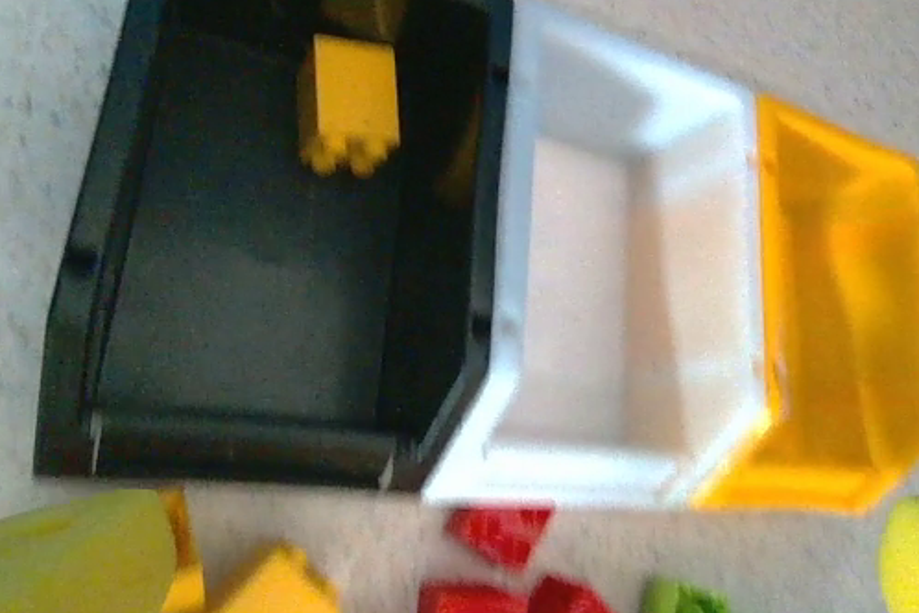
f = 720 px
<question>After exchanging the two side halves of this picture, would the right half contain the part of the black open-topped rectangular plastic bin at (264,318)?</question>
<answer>yes</answer>
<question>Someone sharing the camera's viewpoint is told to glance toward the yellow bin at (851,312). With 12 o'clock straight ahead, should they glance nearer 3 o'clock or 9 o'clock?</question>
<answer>3 o'clock</answer>
